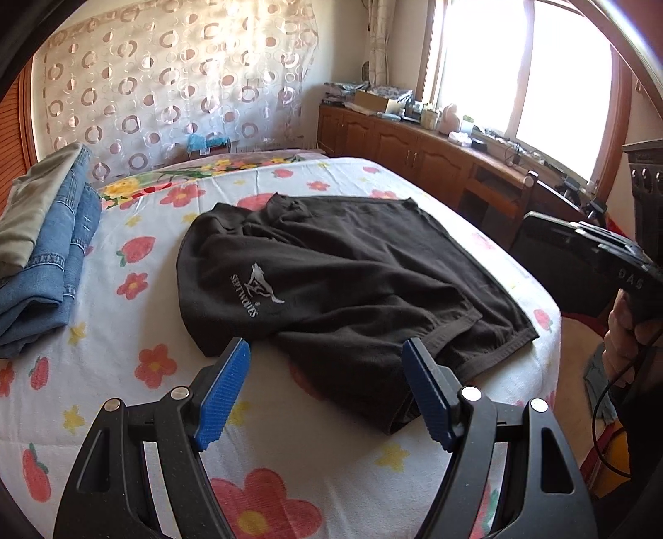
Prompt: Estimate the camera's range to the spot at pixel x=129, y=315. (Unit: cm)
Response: 16.8

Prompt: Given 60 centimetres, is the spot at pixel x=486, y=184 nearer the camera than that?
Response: Nope

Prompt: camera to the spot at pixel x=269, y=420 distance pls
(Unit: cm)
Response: 13.4

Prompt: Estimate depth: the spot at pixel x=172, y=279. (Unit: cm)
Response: 20.4

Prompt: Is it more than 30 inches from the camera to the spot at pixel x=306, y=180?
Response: Nope

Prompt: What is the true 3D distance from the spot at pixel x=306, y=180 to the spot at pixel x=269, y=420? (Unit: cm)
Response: 33.4

